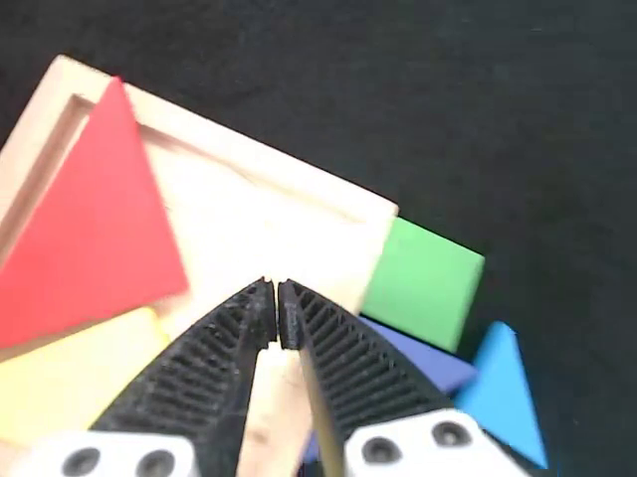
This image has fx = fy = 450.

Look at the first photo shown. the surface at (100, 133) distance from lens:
5.4in.
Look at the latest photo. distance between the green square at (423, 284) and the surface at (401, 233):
0.7in.
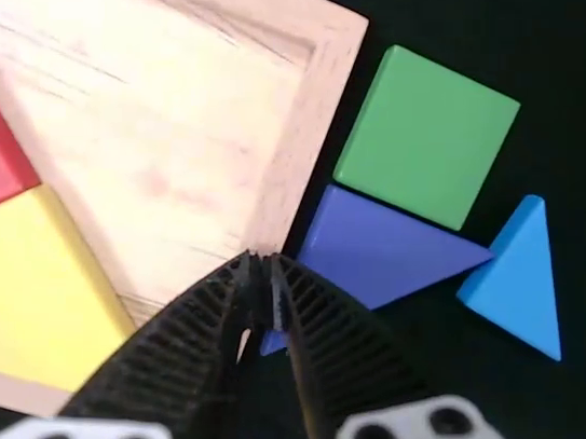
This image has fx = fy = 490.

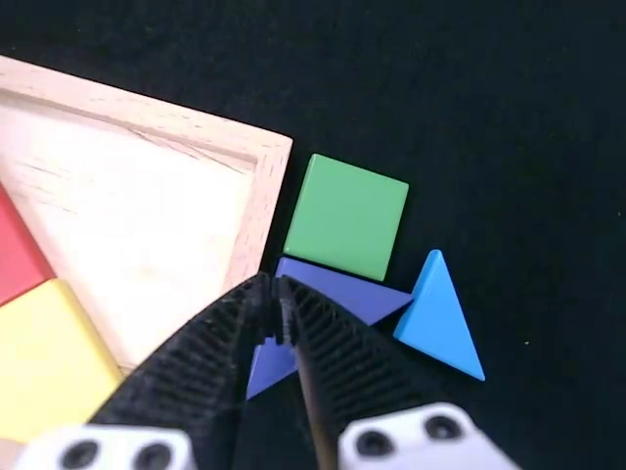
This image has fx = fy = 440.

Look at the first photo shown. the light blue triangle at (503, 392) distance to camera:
6.0in.
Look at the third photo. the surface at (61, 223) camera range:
5.7in.
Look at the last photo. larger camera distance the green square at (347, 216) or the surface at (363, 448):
The green square at (347, 216).
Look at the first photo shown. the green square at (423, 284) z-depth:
6.0in.
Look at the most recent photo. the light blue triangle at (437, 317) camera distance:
6.0in.
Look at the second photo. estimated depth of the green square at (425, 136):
4.7in.
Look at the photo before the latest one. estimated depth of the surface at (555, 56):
4.9in.
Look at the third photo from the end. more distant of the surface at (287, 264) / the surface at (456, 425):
The surface at (287, 264).
